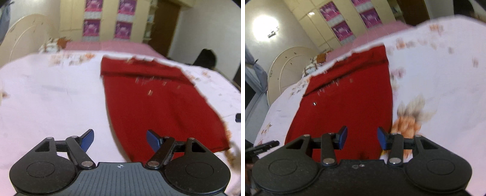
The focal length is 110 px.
What is the direct line distance between the bed at (45, 93) and the red garment at (150, 105)?
0.308 metres.
depth check: the bed at (45, 93) vs the point at (176, 34), which is farther
The point at (176, 34).
whether the point at (47, 21) is farther from the viewer than the point at (134, 92)
Yes.
camera distance: the red garment at (150, 105) less than the point at (65, 108)?
No.
How far off is the point at (44, 30) from whoever took this picture?
1.235 metres.
Compute the depth of the point at (86, 71) in camera coordinates.
0.405 metres.
What's the distance from my viewpoint to the point at (74, 96)?
0.292 metres.
